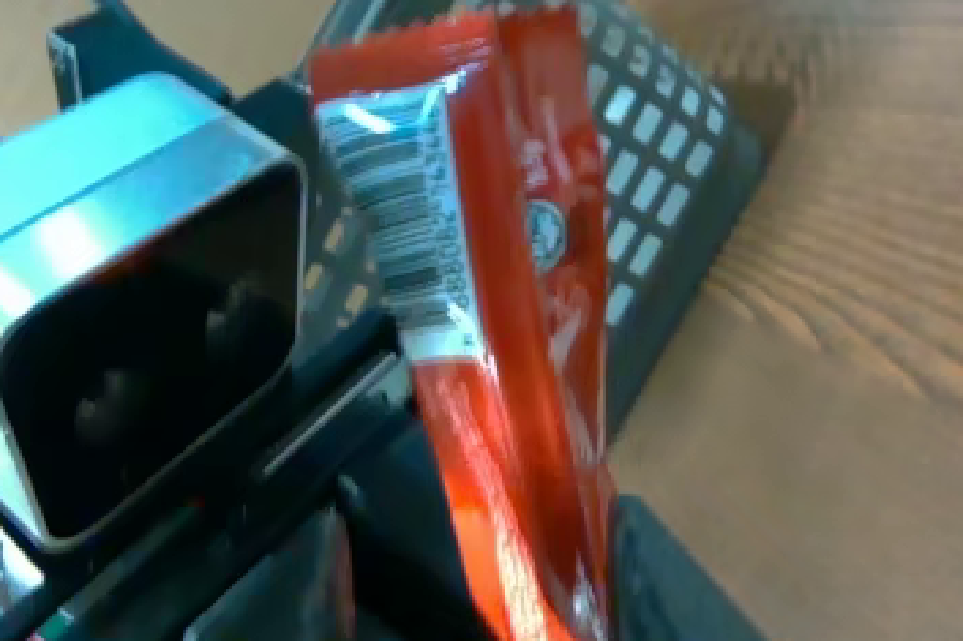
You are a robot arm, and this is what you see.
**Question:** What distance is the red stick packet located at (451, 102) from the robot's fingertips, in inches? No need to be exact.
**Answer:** 2 in.

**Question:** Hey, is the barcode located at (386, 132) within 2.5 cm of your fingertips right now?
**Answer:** No.

